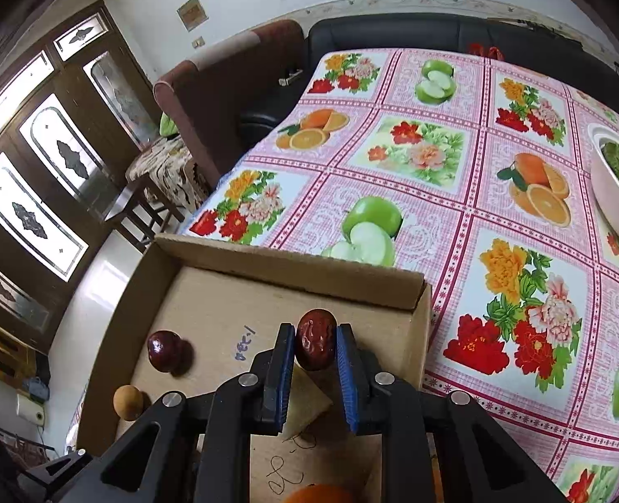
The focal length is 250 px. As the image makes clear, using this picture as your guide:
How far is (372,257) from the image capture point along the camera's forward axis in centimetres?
16.4

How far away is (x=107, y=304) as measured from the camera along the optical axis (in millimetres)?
1580

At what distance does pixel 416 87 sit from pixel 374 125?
0.086 meters

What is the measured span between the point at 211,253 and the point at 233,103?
1195 mm

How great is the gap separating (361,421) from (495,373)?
0.096 m

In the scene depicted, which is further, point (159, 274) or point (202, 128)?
point (202, 128)

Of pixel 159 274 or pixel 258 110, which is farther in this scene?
pixel 258 110

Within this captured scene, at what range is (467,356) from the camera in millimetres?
111

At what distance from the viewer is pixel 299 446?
0.345ft

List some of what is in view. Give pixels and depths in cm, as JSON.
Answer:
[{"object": "pink fruit-and-flower cloth", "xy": [451, 180], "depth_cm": 17.8}, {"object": "box", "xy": [290, 267], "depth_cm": 14.1}]

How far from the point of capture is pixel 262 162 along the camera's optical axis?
26.1 cm

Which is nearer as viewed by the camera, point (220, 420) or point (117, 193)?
point (220, 420)

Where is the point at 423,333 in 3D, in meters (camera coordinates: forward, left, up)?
(0.097, -0.049, -0.034)

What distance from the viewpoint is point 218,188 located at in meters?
0.273

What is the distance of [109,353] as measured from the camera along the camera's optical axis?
14.3 cm

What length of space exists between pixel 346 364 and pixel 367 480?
7.5 cm

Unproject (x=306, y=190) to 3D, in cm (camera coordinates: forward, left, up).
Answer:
(21.7, 0.3, 5.3)

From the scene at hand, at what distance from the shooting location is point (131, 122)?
2083 mm
